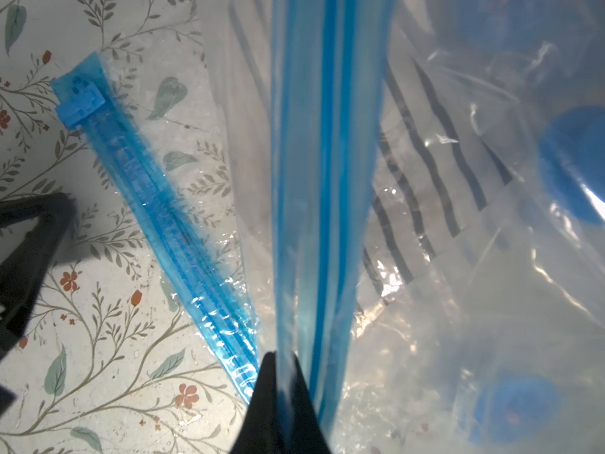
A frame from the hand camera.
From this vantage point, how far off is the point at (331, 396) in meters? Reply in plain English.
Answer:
0.163 metres from the camera.
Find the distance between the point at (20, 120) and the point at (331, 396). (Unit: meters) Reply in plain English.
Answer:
Around 0.274 metres.
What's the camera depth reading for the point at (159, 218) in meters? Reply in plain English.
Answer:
It's 0.165 metres away.
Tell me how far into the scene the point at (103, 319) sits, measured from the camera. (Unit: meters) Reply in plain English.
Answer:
0.165 metres or so.
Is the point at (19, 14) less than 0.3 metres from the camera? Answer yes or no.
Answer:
yes
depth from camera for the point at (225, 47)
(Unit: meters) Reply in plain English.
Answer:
The camera is 0.167 metres from the point at (225, 47).
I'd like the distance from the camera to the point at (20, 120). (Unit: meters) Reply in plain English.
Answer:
Roughly 0.163 metres.
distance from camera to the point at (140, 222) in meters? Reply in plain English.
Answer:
It's 0.165 metres away.
